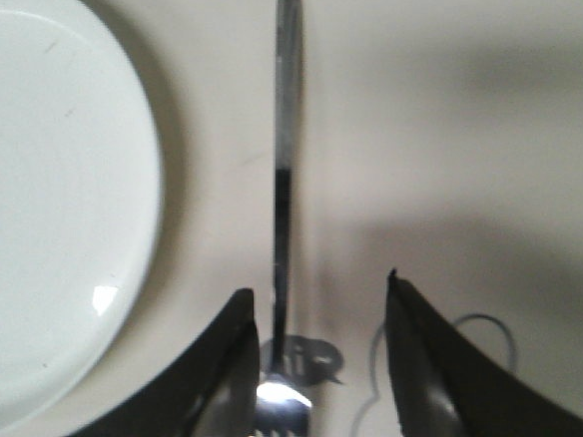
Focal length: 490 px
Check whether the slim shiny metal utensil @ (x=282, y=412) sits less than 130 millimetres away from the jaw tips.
yes
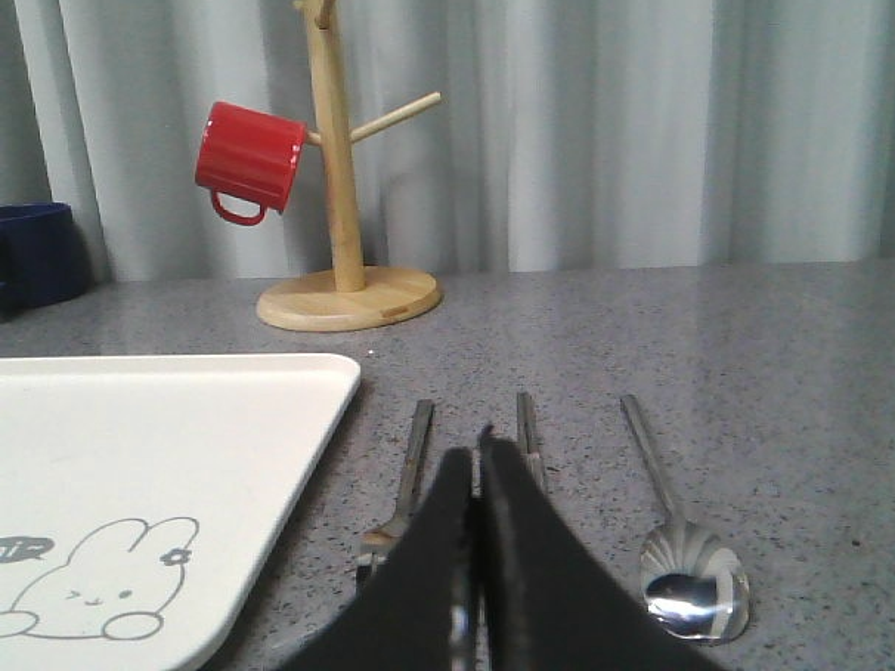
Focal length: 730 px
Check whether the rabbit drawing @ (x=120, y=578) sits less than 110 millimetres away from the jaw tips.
no
